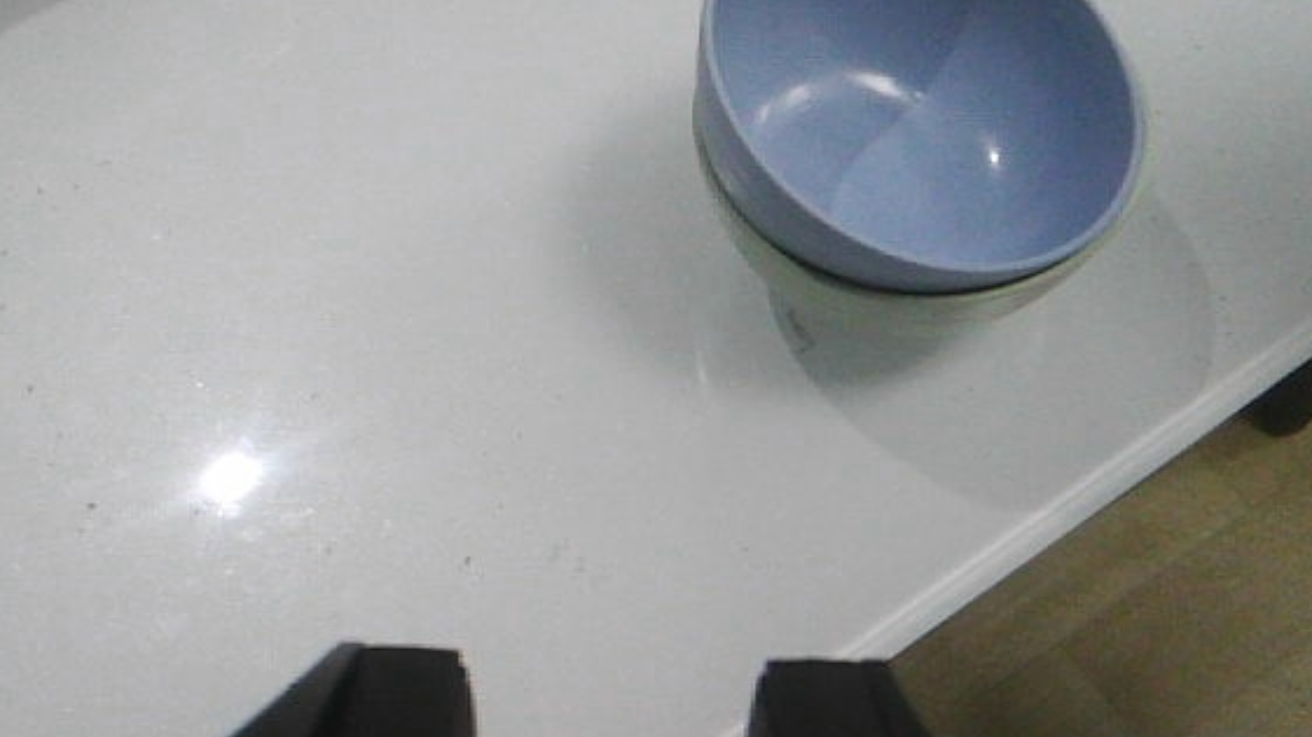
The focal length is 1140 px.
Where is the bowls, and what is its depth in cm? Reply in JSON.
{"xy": [920, 129], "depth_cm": 38.4}
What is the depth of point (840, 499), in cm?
35.2
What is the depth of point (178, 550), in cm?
36.0
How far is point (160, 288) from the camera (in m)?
0.401
